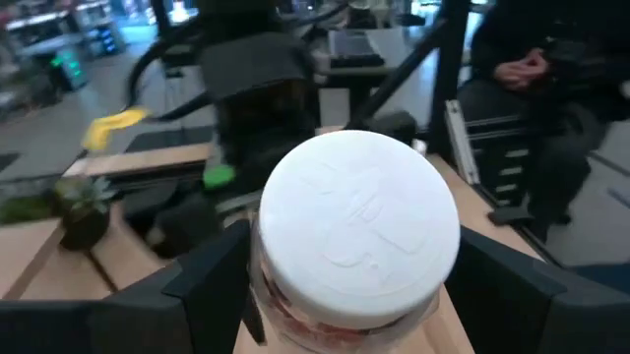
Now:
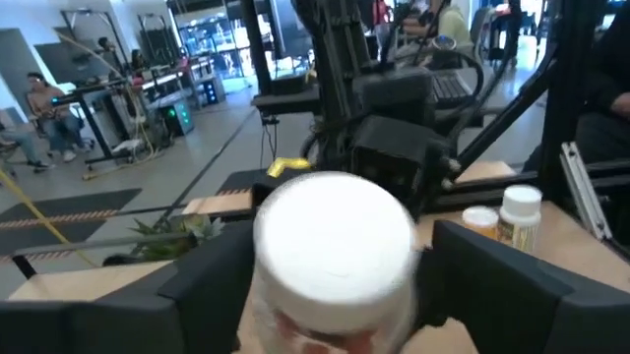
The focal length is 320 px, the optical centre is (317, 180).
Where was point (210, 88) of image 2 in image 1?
[106, 35]
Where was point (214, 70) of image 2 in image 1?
[111, 14]
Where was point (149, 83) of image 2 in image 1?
[17, 21]
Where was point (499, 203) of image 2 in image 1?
hidden
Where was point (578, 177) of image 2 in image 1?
[457, 132]
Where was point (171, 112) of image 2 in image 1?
[54, 62]
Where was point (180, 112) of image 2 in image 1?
[67, 62]
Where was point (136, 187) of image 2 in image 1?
[12, 151]
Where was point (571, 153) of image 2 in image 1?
[454, 111]
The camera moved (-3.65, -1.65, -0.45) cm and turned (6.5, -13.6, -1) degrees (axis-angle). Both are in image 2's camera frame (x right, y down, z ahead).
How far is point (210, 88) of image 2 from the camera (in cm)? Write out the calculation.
Same point in image 1: (106, 35)
Lens distortion: small
With the camera's turn undone = (106, 35) rotated by (-6.5, 13.6, 1) degrees = (210, 87)
Parallax in y = 87 - 88 = -1 px, too small to triangulate
Depth ≈ 472.4 cm
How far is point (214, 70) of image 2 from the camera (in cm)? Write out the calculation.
Same point in image 1: (111, 14)
Lens distortion: small
With the camera's turn undone = (111, 14) rotated by (-6.5, 13.6, 1) degrees = (215, 70)
Parallax in x = 215 - 214 = 1 px, too small to triangulate
Depth ≈ 467.3 cm
